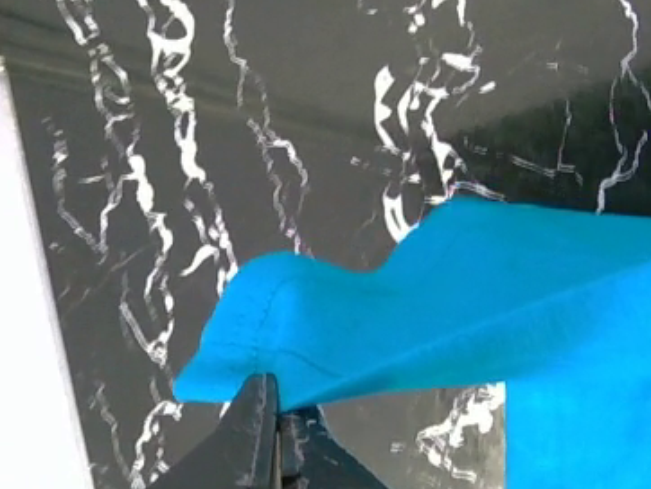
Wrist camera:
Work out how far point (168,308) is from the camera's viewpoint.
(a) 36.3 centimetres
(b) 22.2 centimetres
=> a
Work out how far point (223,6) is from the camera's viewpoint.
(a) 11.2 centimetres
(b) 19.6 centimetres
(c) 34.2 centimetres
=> c
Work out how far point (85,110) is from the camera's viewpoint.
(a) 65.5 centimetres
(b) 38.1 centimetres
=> b
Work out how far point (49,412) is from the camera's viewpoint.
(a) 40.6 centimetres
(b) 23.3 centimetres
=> a
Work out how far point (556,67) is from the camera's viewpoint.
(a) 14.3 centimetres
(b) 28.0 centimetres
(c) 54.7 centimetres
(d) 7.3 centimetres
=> b
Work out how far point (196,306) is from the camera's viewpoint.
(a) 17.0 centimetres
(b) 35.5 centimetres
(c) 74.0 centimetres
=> b
